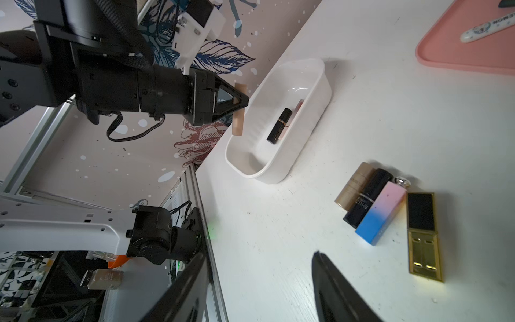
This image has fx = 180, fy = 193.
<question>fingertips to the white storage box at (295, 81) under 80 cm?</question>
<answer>Yes.</answer>
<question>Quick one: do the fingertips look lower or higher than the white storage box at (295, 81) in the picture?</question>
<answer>Lower.</answer>
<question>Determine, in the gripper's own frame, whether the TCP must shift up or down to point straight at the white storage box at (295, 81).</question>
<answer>Up.</answer>
